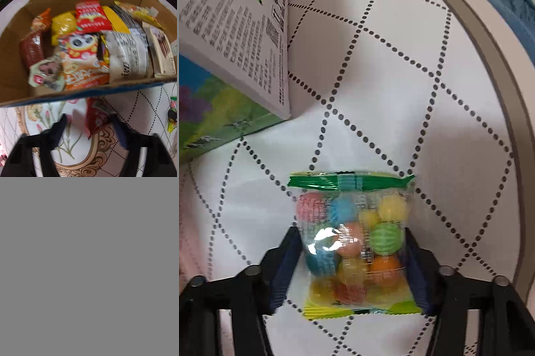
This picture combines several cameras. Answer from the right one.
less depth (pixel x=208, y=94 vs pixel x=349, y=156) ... pixel x=208, y=94
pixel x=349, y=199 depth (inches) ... 3.8
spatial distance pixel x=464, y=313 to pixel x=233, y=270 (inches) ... 5.8
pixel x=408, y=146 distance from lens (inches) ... 4.4
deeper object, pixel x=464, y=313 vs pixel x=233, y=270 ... pixel x=233, y=270
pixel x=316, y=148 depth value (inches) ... 4.6
